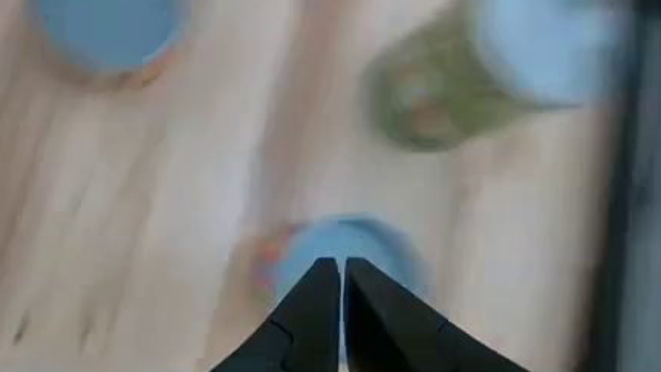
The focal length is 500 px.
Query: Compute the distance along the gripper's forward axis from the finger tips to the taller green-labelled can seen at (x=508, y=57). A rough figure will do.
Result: 4 in.
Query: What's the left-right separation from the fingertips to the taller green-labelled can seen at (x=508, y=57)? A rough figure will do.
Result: 3 in right.
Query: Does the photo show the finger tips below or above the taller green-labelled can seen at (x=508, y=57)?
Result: Below.
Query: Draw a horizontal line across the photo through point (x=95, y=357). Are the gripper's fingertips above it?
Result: Yes.
